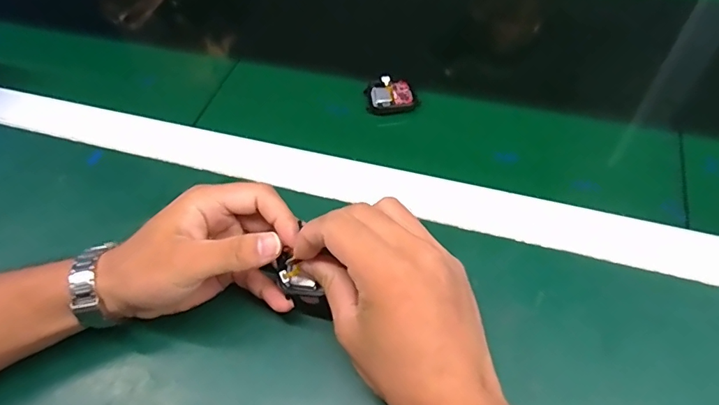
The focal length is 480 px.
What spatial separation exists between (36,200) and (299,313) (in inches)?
10.17

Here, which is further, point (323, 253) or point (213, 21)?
point (213, 21)

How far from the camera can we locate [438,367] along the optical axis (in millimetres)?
225

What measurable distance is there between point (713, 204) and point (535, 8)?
0.72m

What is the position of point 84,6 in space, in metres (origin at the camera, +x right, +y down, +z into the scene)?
(-0.729, -0.520, 1.280)

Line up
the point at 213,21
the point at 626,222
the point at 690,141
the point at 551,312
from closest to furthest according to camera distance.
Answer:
the point at 551,312, the point at 626,222, the point at 690,141, the point at 213,21

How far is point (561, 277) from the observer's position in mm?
324

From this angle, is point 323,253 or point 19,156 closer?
point 323,253

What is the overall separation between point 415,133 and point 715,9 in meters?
0.45

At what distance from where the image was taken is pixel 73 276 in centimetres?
28.8

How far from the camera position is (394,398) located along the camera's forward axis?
23.3 cm

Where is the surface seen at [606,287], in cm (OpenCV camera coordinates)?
(16.1, 5.5, 31.4)

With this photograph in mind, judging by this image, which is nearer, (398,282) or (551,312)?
(398,282)

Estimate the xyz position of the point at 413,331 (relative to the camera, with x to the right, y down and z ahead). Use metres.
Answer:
(0.025, 0.060, 0.223)

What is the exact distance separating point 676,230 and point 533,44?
738mm

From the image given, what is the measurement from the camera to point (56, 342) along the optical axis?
1.019 feet

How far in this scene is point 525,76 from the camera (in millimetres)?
1020

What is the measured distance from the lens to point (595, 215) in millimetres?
349

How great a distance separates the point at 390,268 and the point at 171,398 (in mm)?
183

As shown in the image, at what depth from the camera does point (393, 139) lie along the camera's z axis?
1.382 feet

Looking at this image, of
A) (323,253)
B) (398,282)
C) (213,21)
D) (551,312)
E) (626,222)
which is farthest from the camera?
(213,21)

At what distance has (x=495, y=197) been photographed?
0.37 metres

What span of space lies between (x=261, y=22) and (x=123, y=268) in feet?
4.10
